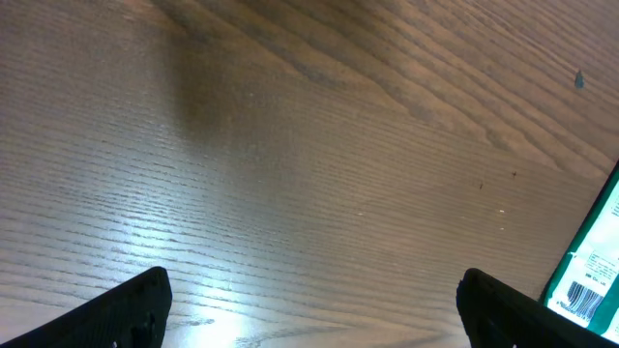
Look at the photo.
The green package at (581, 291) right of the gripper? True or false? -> True
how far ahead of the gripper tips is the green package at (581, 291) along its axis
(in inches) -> Approx. 6.5 inches
